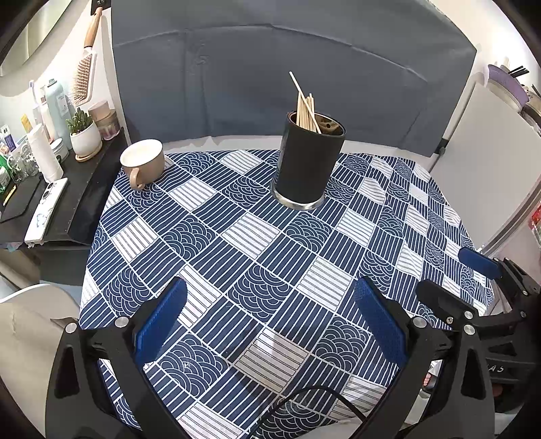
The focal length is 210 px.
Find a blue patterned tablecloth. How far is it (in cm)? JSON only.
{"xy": [256, 246], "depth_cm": 34.5}
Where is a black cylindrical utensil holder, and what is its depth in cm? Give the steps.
Position in the image: (306, 165)
Endpoints: (280, 155), (333, 168)
Span in pixels = sqrt((333 - 280)**2 + (168 - 155)**2) = 55 px
True span ~ 9.7 cm
Distance from the camera = focal length * true span / span in pixels = 210 * 9.7 / 55 = 37.0 cm
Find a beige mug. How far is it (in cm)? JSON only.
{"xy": [142, 165], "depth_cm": 34.2}
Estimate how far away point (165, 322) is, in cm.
8.0
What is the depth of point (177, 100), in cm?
42.0
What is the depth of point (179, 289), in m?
0.099
